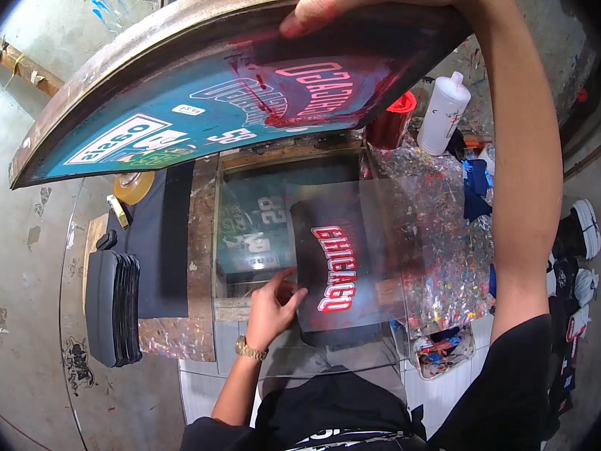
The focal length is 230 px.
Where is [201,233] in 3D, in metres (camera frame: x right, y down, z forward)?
(-0.235, 0.018, 0.513)

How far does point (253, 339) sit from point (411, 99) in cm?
58.4

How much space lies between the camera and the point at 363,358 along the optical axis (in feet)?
1.373

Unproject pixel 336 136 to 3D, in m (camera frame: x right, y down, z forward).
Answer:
(0.093, -0.232, 0.566)

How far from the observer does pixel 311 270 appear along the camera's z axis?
1.448 feet

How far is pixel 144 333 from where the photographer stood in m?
0.444

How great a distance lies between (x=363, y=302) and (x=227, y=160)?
49.7 cm

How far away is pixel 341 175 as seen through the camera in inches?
24.55

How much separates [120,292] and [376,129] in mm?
739

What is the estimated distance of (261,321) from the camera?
0.356 metres

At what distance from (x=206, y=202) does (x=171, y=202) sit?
0.119 m

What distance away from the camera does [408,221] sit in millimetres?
467

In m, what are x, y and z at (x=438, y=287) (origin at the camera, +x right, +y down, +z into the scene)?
(0.288, 0.126, 0.408)

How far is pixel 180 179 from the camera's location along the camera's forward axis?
0.581m

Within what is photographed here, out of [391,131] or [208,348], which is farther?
[391,131]

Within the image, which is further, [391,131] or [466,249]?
[391,131]

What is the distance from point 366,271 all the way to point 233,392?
340 mm

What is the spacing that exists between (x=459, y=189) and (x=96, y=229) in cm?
112.7

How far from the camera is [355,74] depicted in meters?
0.188

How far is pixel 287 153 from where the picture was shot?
0.600 m
